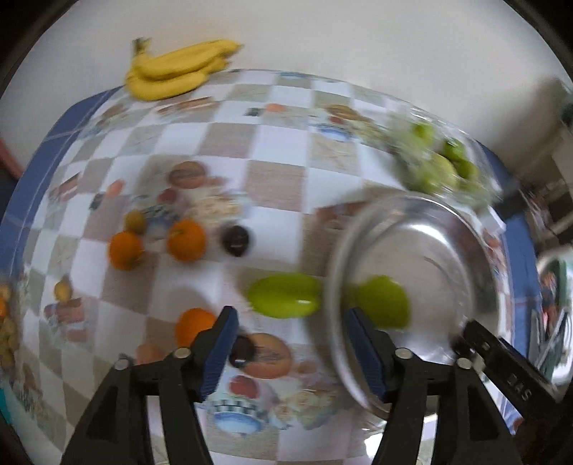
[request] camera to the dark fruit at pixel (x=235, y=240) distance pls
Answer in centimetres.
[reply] 18 cm
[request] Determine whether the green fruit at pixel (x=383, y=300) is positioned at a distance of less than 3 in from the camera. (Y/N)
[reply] N
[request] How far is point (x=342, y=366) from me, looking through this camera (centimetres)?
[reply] 14 cm
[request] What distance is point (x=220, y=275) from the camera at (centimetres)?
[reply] 19 cm
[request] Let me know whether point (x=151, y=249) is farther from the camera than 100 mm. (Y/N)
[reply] Y
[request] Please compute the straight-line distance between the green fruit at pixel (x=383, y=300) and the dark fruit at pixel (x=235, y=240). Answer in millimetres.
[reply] 133 mm
